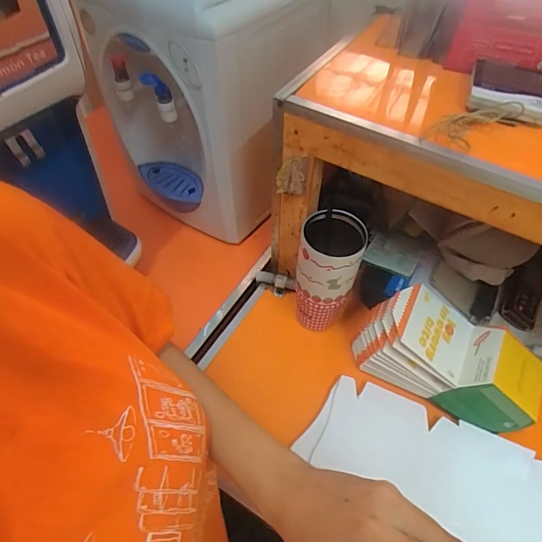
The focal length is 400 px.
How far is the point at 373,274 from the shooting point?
2.612ft

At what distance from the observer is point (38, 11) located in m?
0.405

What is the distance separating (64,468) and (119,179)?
679 mm

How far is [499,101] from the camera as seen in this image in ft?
1.493

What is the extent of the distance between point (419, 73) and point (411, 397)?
1.716ft

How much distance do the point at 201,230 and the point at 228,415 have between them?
0.551 meters

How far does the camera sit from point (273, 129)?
2.361 ft

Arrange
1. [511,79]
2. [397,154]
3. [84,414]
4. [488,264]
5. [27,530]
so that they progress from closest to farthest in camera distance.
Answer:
[27,530] → [84,414] → [397,154] → [511,79] → [488,264]

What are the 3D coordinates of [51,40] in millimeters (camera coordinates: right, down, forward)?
(-238, -249, 428)

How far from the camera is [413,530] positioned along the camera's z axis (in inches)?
8.93

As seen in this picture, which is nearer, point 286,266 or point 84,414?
point 84,414

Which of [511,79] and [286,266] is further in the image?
[286,266]

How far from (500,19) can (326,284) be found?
402mm

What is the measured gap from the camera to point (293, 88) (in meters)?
0.502

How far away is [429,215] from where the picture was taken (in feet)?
2.359

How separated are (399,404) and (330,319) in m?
0.167

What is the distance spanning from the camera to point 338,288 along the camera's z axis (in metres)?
0.567

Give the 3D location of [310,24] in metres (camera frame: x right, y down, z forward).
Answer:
(0.063, -0.398, 0.638)

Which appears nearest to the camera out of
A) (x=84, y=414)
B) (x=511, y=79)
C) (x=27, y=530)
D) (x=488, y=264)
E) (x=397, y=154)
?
(x=27, y=530)

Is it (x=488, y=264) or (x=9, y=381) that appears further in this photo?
(x=488, y=264)

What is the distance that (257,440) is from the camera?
32.0 cm

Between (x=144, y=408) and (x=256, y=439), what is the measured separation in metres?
0.104

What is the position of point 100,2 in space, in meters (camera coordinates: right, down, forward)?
(-0.245, -0.387, 0.570)
